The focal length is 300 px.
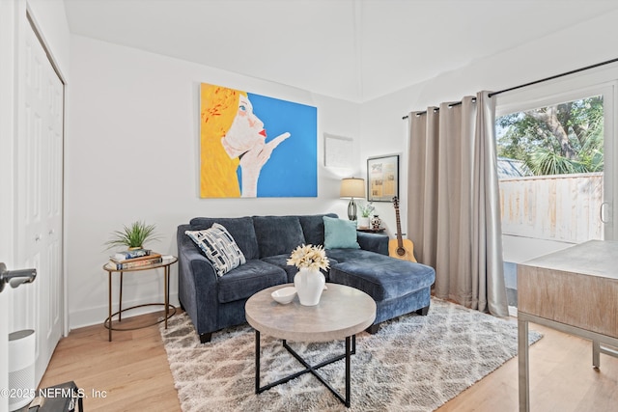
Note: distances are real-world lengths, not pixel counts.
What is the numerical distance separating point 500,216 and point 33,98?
148 inches

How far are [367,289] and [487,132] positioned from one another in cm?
196

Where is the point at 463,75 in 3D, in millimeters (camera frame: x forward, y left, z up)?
(3271, -1691, 1432)

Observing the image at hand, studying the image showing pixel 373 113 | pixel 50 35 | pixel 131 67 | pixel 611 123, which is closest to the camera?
pixel 50 35

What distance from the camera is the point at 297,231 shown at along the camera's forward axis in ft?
11.4

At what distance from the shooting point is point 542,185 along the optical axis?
110 inches

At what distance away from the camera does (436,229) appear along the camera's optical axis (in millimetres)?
3449

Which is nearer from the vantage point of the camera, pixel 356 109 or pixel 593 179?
pixel 593 179

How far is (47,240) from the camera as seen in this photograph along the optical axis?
1987 millimetres

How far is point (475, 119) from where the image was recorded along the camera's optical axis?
304 cm

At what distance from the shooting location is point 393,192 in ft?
13.2

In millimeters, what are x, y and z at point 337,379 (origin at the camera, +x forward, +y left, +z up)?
(1783, -171, -1040)

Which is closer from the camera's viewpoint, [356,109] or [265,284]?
[265,284]

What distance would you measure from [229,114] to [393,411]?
120 inches

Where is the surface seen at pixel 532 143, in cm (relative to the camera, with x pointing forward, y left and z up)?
(290, -218, 61)

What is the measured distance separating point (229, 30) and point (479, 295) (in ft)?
11.2

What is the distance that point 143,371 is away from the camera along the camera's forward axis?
1.91 metres

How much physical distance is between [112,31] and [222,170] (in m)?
1.53

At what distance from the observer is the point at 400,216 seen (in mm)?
3967

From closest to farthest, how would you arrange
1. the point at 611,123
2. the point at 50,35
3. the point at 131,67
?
the point at 50,35 < the point at 611,123 < the point at 131,67

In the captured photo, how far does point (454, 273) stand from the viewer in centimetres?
320

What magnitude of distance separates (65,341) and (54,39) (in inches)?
87.7

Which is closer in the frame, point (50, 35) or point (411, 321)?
point (50, 35)
